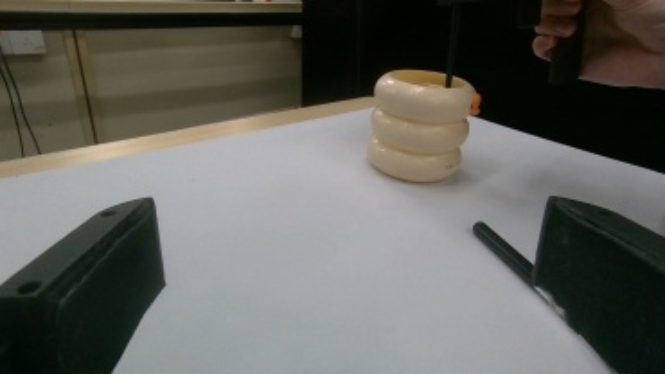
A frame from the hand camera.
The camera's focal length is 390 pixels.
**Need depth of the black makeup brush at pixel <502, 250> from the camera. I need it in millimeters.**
About 300 mm.

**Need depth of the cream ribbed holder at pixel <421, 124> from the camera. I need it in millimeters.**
About 378 mm.

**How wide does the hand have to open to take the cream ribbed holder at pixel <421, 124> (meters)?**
Looks like 0.097 m.

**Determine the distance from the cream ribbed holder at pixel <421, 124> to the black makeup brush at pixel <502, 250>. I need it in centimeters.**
Roughly 14.0 cm in a straight line.

